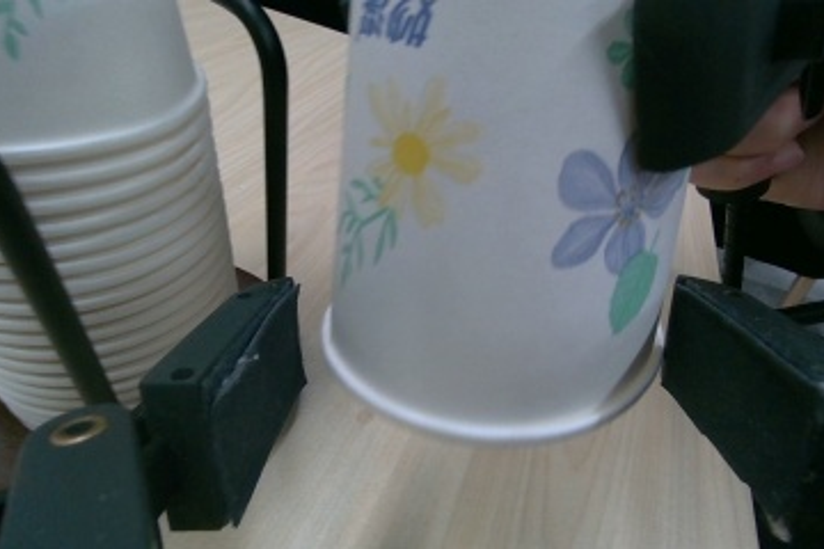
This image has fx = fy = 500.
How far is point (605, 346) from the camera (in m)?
0.080
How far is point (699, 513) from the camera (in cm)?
18.8
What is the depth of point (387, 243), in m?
0.077
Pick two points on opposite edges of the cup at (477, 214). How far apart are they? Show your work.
Real size ≈ 5.5 cm
Edge pixels: (338, 202), (676, 232)
Apparent size = sqrt((676 - 338)^2 + (232 - 202)^2) = 339 px
